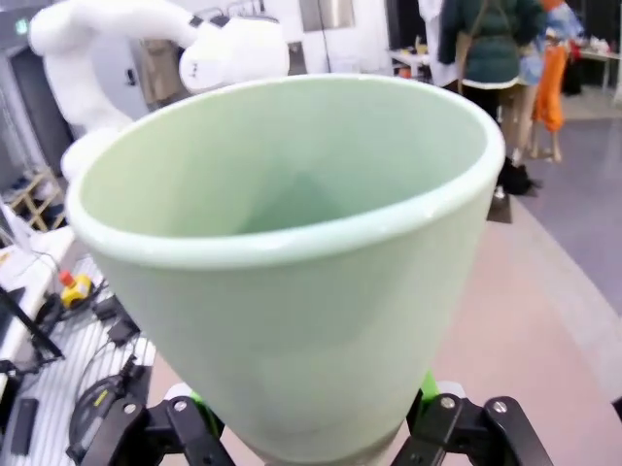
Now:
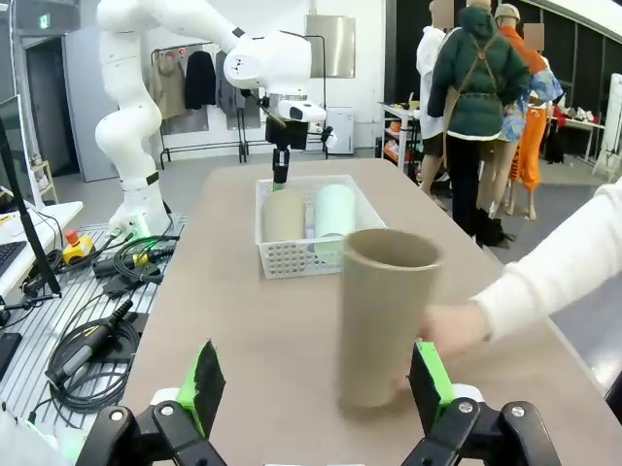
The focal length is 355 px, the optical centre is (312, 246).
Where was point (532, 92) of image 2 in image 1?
[548, 31]
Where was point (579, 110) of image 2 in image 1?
[593, 39]
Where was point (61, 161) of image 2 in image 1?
hidden
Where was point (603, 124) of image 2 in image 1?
[617, 54]
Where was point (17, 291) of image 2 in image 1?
[25, 347]
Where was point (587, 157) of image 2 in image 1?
[605, 88]
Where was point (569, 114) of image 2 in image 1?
[582, 44]
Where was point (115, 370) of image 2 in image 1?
hidden
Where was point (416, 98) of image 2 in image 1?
[423, 42]
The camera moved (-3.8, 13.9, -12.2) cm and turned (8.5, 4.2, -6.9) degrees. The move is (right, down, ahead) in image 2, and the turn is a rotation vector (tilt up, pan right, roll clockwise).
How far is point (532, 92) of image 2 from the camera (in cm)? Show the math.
In image 1: (548, 31)
Lens distortion: too large to triangulate
Depth ≈ 176.8 cm
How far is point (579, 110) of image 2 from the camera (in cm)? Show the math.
In image 1: (593, 39)
Lens distortion: too large to triangulate
Depth ≈ 379.7 cm
